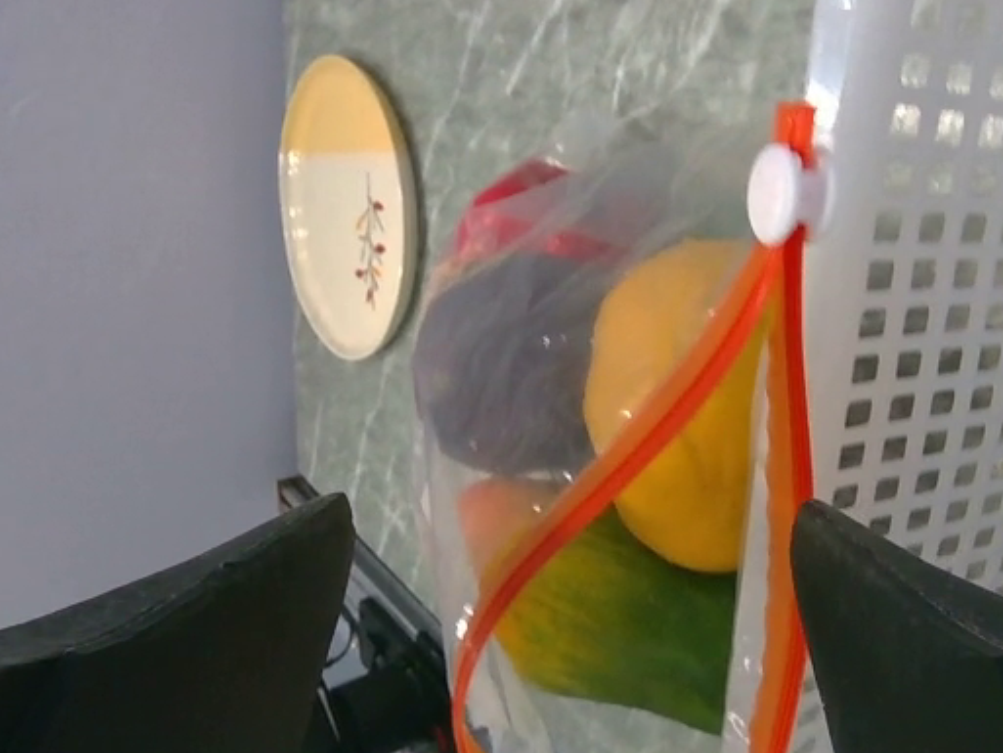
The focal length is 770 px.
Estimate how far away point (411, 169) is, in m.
0.48
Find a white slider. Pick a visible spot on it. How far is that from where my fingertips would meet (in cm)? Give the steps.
Where the fingertips would meet: pixel (566, 514), depth ~ 14.9 cm
White slider: pixel (788, 192), depth ~ 14.9 cm
Forward = object depth - fingertip depth = 14.9 - 14.9 = 0.0 cm
Right of the fingertips ~ 4.3 cm
Down from the fingertips ~ -6.2 cm
Distance = sqrt(forward**2 + right**2 + down**2) = sqrt(0.0**2 + 4.3**2 + (-6.2)**2) = 7.5 cm
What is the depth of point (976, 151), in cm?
16.7
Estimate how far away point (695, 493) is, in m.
0.19
